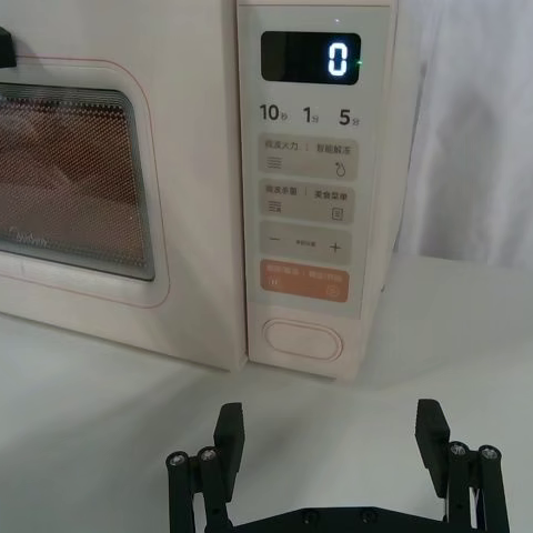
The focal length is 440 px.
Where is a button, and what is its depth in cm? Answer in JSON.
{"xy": [293, 338], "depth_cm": 30.4}
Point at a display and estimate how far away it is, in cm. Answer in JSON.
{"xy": [293, 56], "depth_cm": 22.4}
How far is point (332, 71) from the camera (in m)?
0.223
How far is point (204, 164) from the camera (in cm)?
26.6
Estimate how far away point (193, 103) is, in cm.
25.0
